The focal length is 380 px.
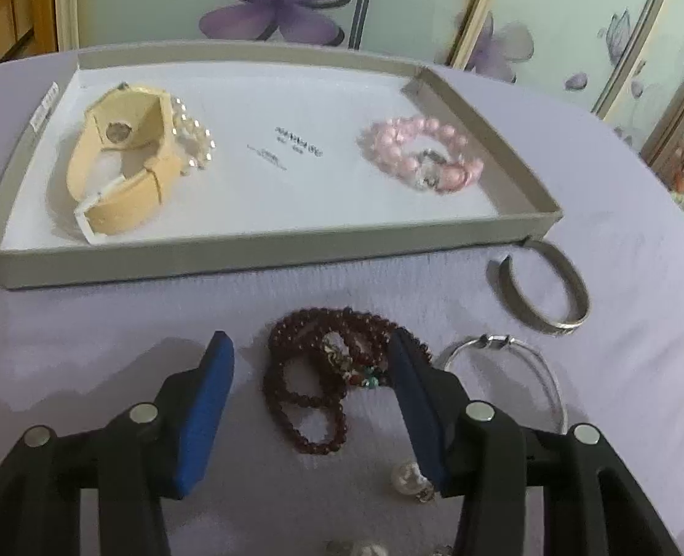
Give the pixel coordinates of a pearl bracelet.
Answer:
(194, 142)

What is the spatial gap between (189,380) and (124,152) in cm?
14.7

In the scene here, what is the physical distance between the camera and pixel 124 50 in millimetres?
198

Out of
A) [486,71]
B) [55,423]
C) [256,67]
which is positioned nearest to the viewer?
[55,423]

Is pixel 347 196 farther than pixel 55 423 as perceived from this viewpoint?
Yes

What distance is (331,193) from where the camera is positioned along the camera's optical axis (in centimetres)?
19.4

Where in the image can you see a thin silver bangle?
(504, 369)

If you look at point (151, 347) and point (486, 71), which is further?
point (486, 71)

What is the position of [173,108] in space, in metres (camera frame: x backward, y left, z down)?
(-0.192, 0.099, -0.100)

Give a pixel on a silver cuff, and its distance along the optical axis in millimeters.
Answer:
(541, 296), 193 millimeters

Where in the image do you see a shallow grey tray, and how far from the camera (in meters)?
(203, 264), 0.137 meters

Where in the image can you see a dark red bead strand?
(314, 376)

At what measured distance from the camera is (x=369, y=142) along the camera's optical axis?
0.23 metres

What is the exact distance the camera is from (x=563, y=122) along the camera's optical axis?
1.376 ft

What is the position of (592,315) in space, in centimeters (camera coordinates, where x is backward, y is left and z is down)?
(-19.7, -15.6, 2.6)

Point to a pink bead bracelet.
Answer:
(422, 152)

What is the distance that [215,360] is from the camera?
10.0cm

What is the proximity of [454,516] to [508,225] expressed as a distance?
0.472 ft

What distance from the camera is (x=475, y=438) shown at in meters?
0.07

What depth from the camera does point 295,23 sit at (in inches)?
22.81

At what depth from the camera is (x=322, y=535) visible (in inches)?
3.97

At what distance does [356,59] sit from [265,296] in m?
0.23
